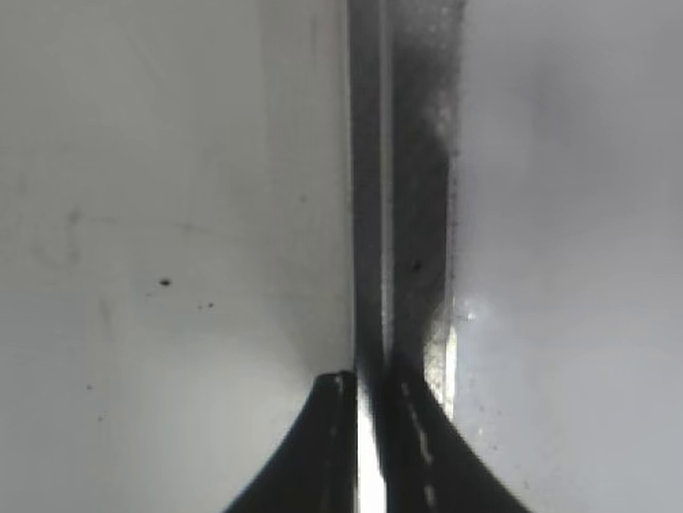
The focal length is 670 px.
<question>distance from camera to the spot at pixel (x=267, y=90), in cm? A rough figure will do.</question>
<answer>roughly 9 cm</answer>
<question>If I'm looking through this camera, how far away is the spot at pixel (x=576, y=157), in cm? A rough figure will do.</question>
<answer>roughly 9 cm</answer>
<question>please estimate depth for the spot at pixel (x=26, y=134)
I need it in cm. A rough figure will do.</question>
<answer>roughly 9 cm</answer>
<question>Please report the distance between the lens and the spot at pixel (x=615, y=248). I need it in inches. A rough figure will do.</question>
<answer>roughly 4 in</answer>
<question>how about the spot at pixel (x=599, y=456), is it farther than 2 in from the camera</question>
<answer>yes</answer>
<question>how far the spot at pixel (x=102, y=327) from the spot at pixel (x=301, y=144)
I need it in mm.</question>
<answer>roughly 44 mm</answer>
